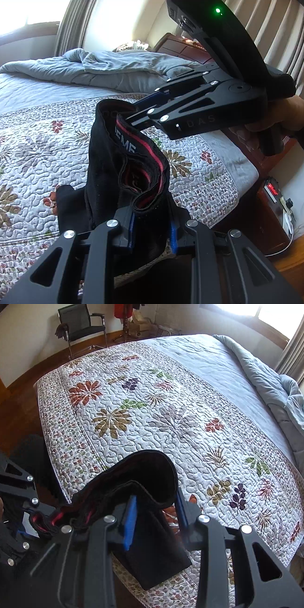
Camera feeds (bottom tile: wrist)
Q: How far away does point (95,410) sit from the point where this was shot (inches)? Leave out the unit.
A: 19.5
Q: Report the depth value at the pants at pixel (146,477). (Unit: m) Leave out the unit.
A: 0.117
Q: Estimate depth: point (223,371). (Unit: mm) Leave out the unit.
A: 758
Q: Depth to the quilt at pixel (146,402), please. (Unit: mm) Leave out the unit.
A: 529
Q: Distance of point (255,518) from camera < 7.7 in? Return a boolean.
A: false
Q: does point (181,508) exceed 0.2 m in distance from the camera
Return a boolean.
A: false
